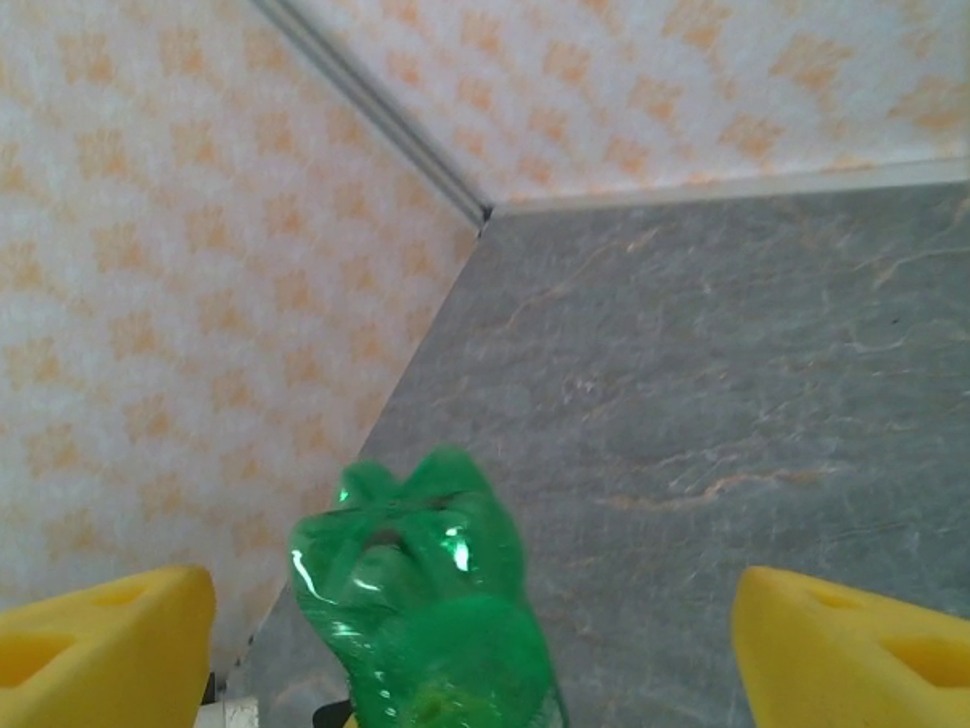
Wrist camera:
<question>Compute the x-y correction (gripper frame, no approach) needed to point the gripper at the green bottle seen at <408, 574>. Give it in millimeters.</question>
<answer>left by 16 / down by 39</answer>
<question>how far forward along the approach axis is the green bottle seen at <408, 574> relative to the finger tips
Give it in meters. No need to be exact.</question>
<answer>0.04</answer>
